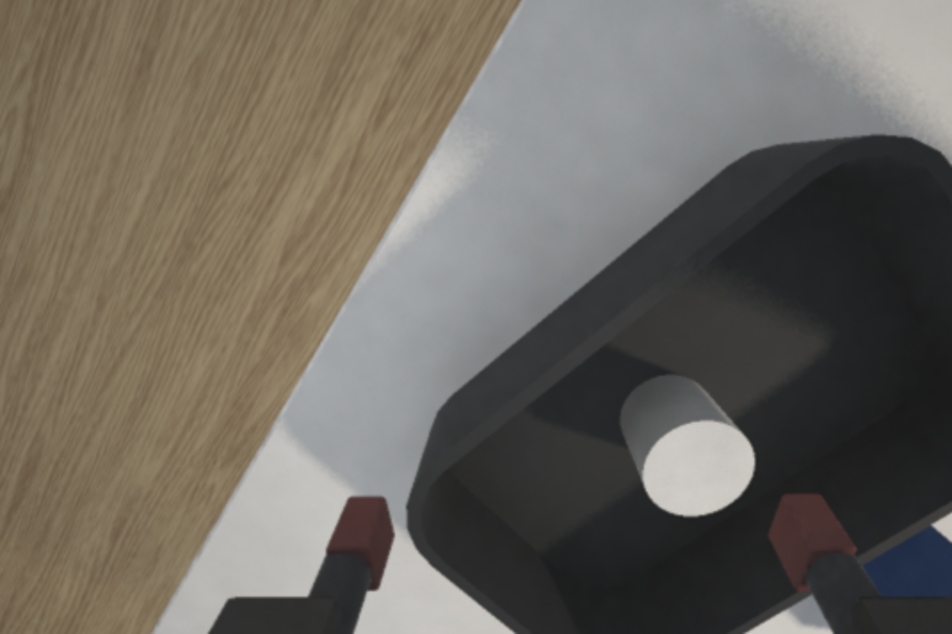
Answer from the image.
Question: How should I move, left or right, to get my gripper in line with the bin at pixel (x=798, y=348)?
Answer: right

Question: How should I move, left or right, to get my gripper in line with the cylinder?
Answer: right

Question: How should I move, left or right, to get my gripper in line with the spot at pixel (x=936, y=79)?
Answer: right

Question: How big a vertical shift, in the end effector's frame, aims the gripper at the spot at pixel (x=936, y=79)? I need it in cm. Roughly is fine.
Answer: up by 9 cm

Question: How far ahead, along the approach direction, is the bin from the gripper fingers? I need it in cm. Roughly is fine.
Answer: approx. 12 cm

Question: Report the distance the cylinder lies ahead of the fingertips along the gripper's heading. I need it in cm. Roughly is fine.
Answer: approx. 7 cm

